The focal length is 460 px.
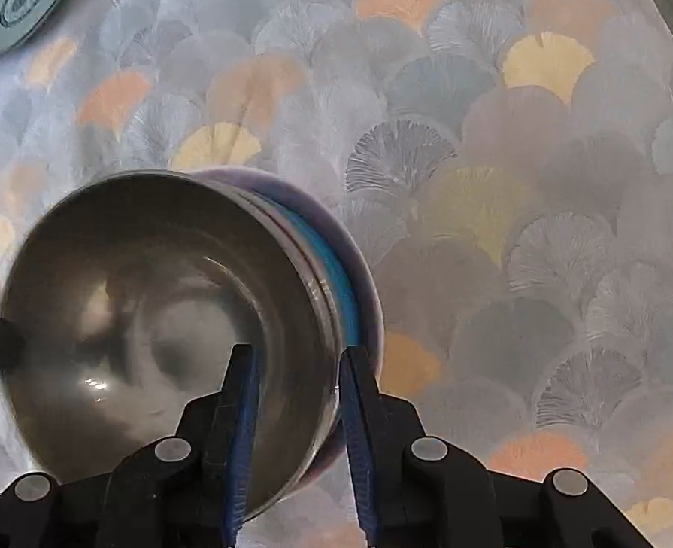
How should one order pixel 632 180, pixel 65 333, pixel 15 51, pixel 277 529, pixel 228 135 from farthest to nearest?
pixel 15 51
pixel 228 135
pixel 277 529
pixel 632 180
pixel 65 333

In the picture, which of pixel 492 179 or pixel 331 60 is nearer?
pixel 492 179

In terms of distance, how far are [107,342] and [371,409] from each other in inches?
4.29

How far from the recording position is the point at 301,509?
0.725 feet

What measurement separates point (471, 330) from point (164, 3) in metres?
0.291

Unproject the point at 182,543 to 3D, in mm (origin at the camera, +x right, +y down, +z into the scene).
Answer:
(-25, 46, 66)

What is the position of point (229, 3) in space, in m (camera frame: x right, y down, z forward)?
(-0.067, -0.177, 0.261)

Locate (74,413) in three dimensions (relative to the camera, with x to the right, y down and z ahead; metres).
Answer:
(-0.090, 0.051, 0.139)

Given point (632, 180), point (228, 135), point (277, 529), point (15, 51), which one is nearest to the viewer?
point (632, 180)

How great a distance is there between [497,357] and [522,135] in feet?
0.365

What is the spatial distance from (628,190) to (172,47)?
287 millimetres

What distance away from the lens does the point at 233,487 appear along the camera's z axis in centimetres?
7.4

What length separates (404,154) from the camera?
0.748 feet

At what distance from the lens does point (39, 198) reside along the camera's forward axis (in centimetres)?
27.5

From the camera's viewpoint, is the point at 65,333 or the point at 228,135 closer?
the point at 65,333

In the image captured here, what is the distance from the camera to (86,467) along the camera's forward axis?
130 millimetres

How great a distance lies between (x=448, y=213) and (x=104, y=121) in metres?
0.226

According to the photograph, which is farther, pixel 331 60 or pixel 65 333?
pixel 331 60

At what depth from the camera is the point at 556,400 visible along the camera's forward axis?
0.656ft

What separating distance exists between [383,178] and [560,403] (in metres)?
0.142

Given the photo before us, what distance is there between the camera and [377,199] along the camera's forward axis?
228 millimetres

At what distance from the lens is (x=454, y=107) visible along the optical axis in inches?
8.88

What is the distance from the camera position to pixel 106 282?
15.2 centimetres
